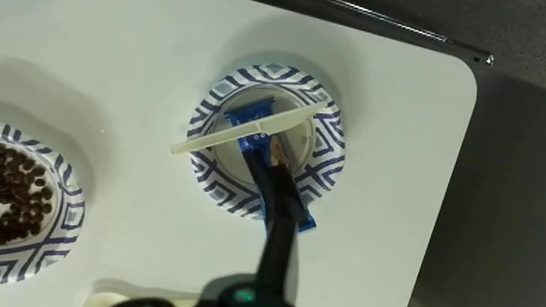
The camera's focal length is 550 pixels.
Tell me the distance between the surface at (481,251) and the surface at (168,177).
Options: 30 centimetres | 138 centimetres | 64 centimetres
64 centimetres
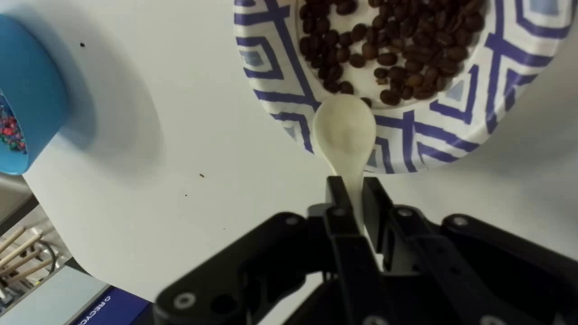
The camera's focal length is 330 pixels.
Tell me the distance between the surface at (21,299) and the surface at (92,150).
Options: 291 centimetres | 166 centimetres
291 centimetres
